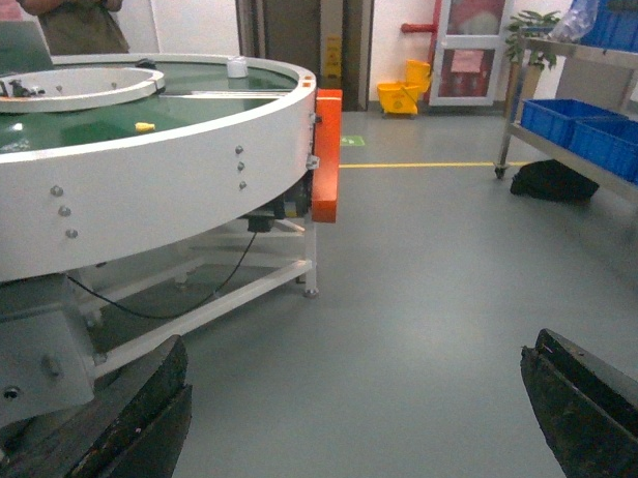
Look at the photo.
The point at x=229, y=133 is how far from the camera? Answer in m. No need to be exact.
0.96
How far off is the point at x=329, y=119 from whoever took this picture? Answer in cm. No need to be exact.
135
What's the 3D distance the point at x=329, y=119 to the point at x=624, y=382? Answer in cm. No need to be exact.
133
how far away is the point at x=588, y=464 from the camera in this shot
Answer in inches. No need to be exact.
3
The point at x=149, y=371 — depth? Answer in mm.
80
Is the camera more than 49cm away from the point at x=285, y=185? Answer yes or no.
Yes
